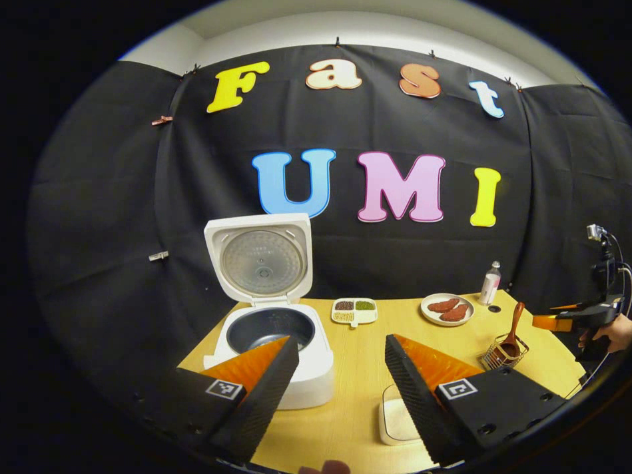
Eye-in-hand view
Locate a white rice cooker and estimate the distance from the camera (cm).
[274, 330], 51.1 centimeters
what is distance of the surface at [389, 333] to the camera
Looks like 56.1 centimeters.
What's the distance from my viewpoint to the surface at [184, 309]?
89.1 centimeters.
